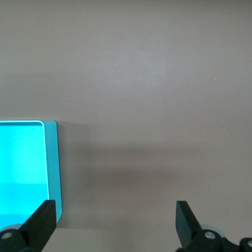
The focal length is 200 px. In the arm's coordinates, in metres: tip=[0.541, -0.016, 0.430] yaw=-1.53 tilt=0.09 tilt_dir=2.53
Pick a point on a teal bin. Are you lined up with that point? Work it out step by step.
Teal bin: pixel (52, 157)
Spot straight below the gripper: (134, 126)
Error right in the picture ~ -0.225 m
Error up in the picture ~ -0.077 m
Picture right, in the arm's axes = (cos(yaw), sin(yaw)) = (cos(-1.53), sin(-1.53)) = (0.041, -0.999)
Picture up, in the arm's axes = (-sin(yaw), cos(yaw)) = (0.999, 0.041)
Move = error right * picture right + error up * picture up = -0.225 * (0.041, -0.999) + (-0.077) * (0.999, 0.041) = (-0.086, 0.222) m
Target = tip + move = (0.541, -0.016) + (-0.086, 0.222) = (0.455, 0.206) m
Distance to move = sqrt((-0.086)**2 + 0.222**2) = 0.238 m
Lined up (within 0.02 m)? 0.238 >= 0.02, so no
